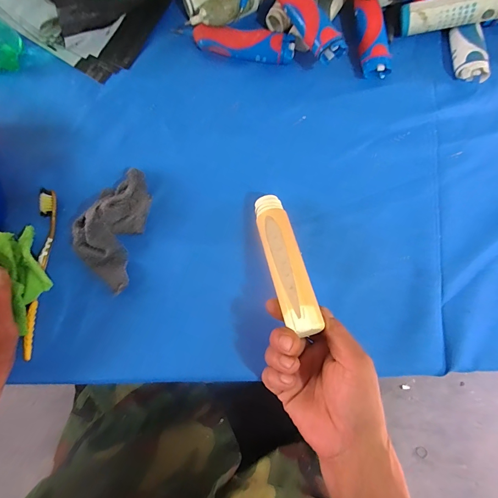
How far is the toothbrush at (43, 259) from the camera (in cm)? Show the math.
Opposite edges: (49, 190), (30, 360)
Real size parallel to the image plane ≈ 18.9 cm
Size in the image = sqrt((49 - 30)^2 + (360 - 190)^2) = 171 px
Focal length ≈ 320 px
Distance from the camera = focal length * real size / size in the image = 320 * 18.9 / 171 = 35.4 cm
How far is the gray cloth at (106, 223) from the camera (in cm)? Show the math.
Opposite edges: (137, 168), (104, 282)
Real size parallel to the image plane ≈ 13.1 cm
Size in the image = sqrt((137 - 104)^2 + (282 - 168)^2) = 119 px
Distance from the camera = focal length * real size / size in the image = 320 * 13.1 / 119 = 35.2 cm
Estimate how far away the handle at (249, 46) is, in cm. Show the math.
Opposite edges: (192, 37), (295, 48)
Real size parallel to the image plane ≈ 13.1 cm
Size in the image = sqrt((295 - 192)^2 + (48 - 37)^2) = 104 px
Distance from the camera = focal length * real size / size in the image = 320 * 13.1 / 104 = 40.3 cm
